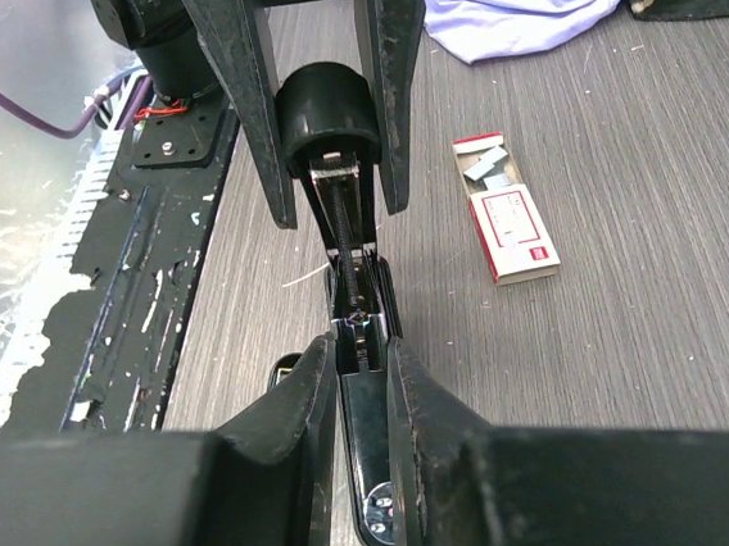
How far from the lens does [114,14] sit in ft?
1.202

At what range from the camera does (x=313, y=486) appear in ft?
0.234

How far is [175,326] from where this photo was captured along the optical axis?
33.8cm

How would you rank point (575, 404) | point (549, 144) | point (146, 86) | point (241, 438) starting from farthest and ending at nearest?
point (146, 86), point (549, 144), point (575, 404), point (241, 438)

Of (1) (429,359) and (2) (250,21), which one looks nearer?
(2) (250,21)

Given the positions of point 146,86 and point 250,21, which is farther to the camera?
point 146,86

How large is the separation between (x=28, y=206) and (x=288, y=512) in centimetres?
46.8

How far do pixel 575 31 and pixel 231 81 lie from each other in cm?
39.5

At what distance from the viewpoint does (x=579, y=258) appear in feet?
1.037

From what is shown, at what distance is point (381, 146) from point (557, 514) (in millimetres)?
123

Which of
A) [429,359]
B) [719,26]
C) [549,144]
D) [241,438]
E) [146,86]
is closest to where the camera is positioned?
[241,438]

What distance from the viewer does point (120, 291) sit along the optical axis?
14.18 inches

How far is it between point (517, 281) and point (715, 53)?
0.268 metres

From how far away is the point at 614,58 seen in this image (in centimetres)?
41.0

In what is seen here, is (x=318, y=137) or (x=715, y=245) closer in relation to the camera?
(x=318, y=137)

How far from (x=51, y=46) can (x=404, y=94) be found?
596mm

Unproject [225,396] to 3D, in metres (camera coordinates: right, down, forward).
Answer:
(-0.084, 0.075, 0.304)

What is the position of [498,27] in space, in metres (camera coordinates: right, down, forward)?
(0.114, -0.209, 0.432)

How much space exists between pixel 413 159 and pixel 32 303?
0.983 ft

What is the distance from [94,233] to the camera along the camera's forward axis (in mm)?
392

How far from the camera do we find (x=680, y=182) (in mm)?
334

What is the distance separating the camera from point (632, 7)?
1.396 feet

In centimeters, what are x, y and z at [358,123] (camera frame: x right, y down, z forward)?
(-0.1, -3.9, 13.3)
